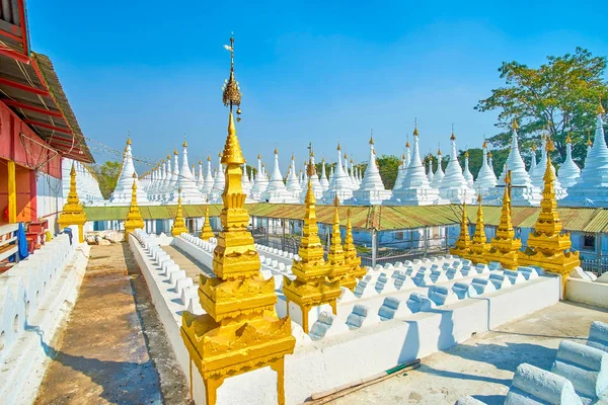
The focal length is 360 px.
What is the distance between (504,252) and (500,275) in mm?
3159

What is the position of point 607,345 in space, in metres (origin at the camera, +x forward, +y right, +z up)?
(4.19, 3.56, -1.68)

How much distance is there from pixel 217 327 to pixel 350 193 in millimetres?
32020

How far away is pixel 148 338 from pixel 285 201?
32.6 meters

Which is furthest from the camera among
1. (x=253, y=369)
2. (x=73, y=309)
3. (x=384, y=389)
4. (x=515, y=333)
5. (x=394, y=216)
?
(x=394, y=216)

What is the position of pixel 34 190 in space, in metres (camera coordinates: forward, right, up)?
(12.66, -9.54, 0.41)

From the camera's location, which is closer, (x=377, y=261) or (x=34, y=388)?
(x=34, y=388)

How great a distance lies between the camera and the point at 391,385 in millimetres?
4363

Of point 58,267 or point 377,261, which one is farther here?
point 377,261

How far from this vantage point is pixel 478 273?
29.6 feet

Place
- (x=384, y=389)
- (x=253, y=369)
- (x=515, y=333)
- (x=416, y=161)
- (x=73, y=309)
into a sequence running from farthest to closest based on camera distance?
(x=416, y=161)
(x=73, y=309)
(x=515, y=333)
(x=384, y=389)
(x=253, y=369)

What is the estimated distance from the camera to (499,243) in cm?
1107

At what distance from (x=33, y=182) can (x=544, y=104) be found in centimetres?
4409

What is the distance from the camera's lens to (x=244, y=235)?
3.69 meters

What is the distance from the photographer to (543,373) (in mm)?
3119

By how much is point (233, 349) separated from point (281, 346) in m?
0.48

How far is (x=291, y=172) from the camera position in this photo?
42.5 m

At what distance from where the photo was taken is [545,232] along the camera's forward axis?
9.20 meters

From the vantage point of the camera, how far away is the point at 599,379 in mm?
3365

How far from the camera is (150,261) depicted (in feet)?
30.4

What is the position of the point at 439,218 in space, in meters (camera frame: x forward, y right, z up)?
(18.94, 7.18, -0.83)

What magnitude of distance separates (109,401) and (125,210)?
79.1 feet

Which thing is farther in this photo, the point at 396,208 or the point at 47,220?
the point at 396,208
